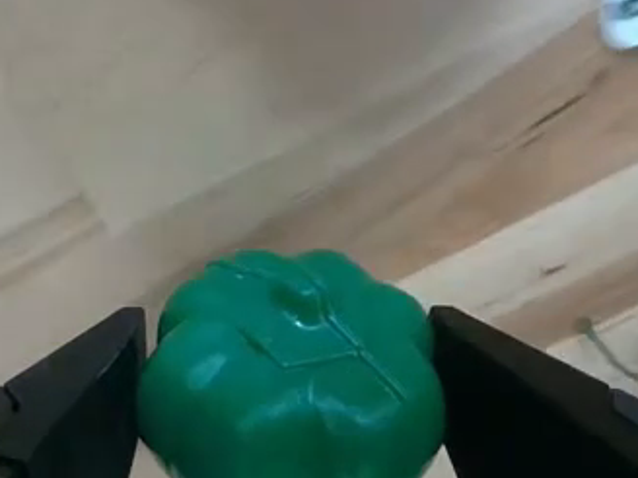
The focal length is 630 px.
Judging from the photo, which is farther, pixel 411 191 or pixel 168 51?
pixel 411 191

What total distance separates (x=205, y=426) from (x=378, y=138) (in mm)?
77

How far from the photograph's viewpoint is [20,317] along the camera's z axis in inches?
5.16

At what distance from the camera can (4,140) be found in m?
0.11

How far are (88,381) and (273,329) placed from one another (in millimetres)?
26

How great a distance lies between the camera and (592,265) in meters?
0.18

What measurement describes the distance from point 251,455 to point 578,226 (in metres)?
0.12

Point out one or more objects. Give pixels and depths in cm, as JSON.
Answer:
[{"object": "green pepper", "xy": [290, 399], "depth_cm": 8.2}]

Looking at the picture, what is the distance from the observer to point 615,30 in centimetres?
14.0

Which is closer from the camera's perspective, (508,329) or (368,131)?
(368,131)

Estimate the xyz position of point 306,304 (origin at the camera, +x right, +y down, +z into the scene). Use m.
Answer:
(-0.002, 0.009, 0.091)

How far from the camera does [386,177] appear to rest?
0.14 meters

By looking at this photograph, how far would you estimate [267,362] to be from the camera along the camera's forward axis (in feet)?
0.28

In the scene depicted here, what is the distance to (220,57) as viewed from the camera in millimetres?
119

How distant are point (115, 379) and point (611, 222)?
0.14 m

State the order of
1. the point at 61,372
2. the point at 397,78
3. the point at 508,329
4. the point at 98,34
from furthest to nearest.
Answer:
the point at 508,329
the point at 397,78
the point at 98,34
the point at 61,372

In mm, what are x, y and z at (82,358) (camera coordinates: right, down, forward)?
(-31, 16, 79)

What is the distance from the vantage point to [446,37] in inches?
5.16
